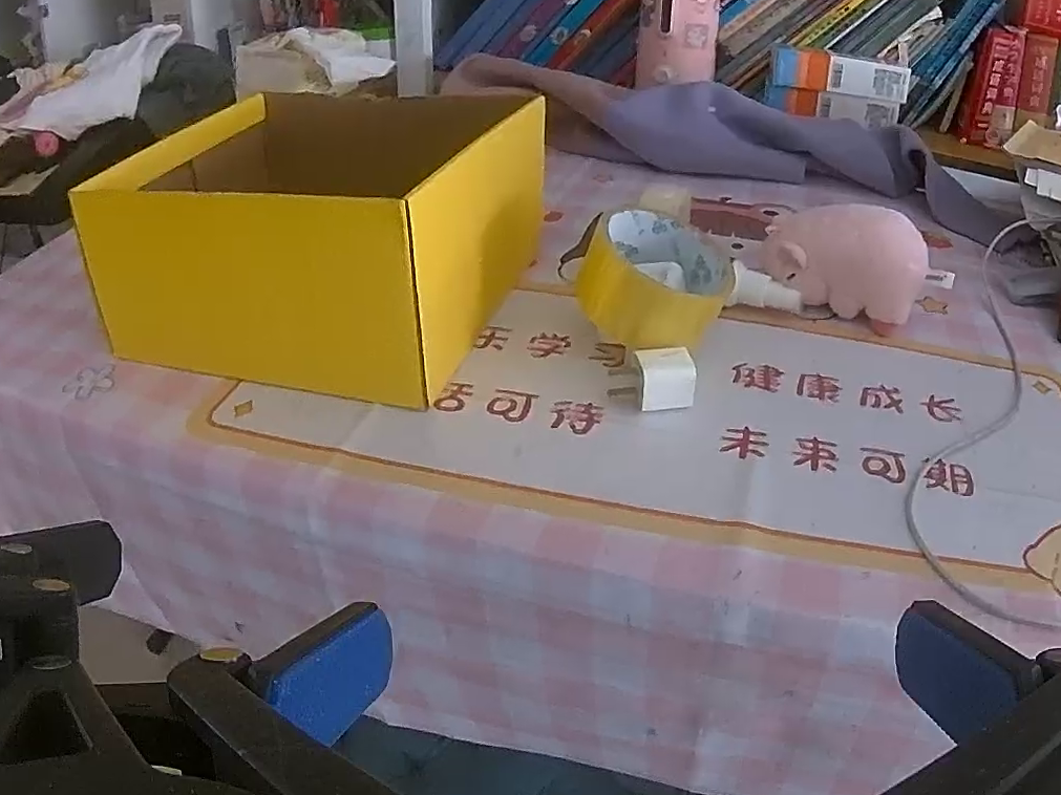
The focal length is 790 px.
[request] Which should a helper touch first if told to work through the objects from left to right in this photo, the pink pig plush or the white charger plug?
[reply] the white charger plug
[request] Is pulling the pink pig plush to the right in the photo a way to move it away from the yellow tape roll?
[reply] yes
